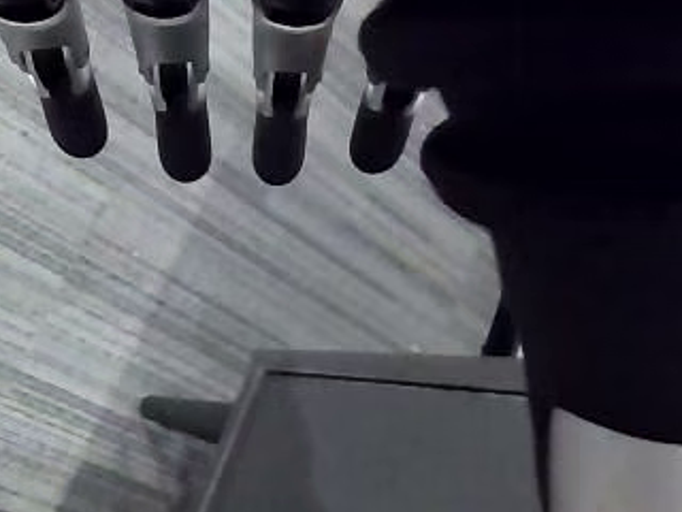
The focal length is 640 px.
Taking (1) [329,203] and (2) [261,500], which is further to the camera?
(1) [329,203]

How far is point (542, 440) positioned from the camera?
0.075 meters

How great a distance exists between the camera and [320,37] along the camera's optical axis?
0.476ft

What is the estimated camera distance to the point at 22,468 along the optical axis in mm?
560

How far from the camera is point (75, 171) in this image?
60.0cm

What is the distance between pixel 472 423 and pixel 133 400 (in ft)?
1.464

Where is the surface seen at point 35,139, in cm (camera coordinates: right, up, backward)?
(-28.6, 10.9, -58.6)

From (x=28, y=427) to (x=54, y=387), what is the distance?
4.0cm

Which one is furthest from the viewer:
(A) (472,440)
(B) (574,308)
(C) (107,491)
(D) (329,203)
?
(D) (329,203)

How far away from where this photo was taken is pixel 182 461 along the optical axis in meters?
0.652

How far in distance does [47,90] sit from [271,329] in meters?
0.582

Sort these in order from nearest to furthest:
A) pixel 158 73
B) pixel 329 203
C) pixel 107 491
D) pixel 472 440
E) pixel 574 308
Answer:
pixel 574 308 → pixel 158 73 → pixel 472 440 → pixel 107 491 → pixel 329 203

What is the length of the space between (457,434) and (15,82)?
0.522 m

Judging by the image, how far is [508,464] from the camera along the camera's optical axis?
0.243 m

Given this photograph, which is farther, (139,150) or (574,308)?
(139,150)

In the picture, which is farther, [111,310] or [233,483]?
[111,310]

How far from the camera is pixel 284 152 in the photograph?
0.594 feet

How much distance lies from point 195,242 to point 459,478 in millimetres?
462

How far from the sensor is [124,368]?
24.23 inches

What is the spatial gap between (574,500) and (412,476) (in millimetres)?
214

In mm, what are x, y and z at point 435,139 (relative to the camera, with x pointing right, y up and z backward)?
(9, 12, -64)

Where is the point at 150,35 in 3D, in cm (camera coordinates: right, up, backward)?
(-4.0, 4.6, -13.1)

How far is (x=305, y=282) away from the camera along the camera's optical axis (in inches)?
29.09
